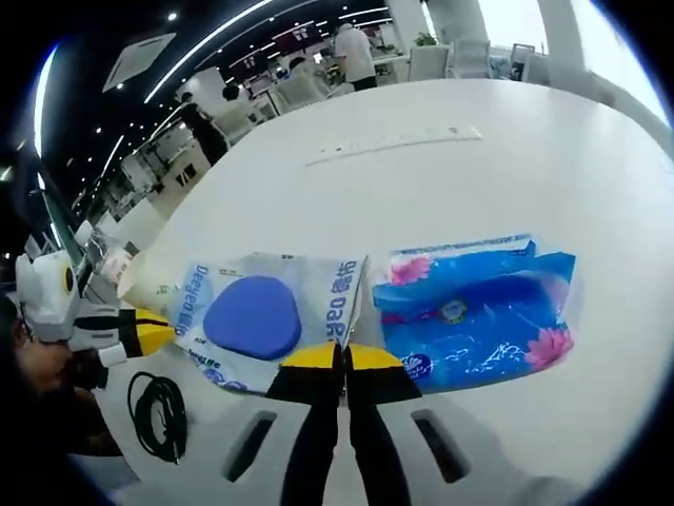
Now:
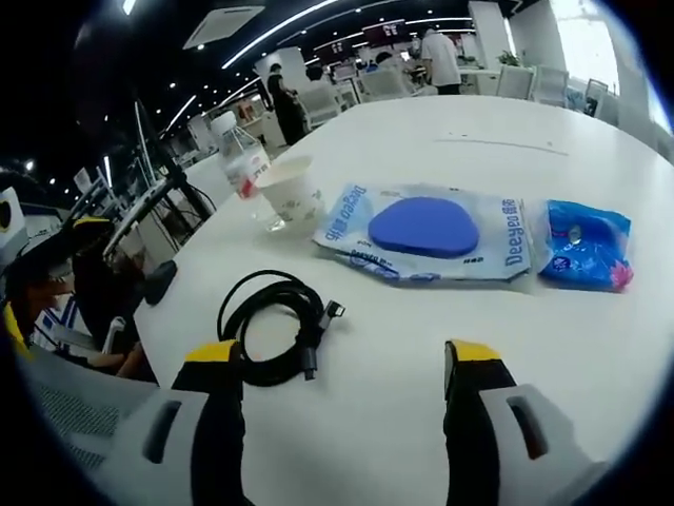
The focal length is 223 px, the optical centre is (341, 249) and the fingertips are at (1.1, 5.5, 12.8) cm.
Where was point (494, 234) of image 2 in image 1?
[314, 330]
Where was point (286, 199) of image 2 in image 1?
[138, 302]
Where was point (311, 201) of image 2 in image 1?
[158, 298]
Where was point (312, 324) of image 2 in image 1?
[170, 424]
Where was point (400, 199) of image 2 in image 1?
[234, 280]
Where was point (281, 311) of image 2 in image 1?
[157, 410]
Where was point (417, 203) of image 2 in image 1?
[246, 286]
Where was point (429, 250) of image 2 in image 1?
[246, 351]
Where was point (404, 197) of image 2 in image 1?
[239, 276]
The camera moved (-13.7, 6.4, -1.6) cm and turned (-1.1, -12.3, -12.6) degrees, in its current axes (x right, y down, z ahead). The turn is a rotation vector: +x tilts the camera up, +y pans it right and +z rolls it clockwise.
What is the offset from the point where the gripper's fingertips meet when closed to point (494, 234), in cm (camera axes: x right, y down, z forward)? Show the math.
Match in image 1: (314, 330)
Lens distortion: too large to triangulate
Depth ≈ 16.9 cm
Right of the camera ≈ 14.0 cm
Down from the camera ≈ -1.3 cm
Offset = (right, down, depth) - fingertips = (14.0, -1.3, 16.9) - (1.1, 5.5, 12.8) = (12.9, -6.8, 4.1) cm
Would closing now pinch that exact spot? no
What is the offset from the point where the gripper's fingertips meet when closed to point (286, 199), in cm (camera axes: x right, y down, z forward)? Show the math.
Match in image 1: (138, 302)
Lens distortion: too large to triangulate
Depth ≈ 23.2 cm
Right of the camera = (x - centre x) × depth / focal length = (286 - 341) × 23.2 / 223 = -5.7 cm
Down from the camera = (y - centre y) × depth / focal length = (199 - 249) × 23.2 / 223 = -5.2 cm
Offset = (right, down, depth) - fingertips = (-5.7, -5.2, 23.2) - (1.1, 5.5, 12.8) = (-6.8, -10.7, 10.4) cm
Would closing now pinch that exact spot? no
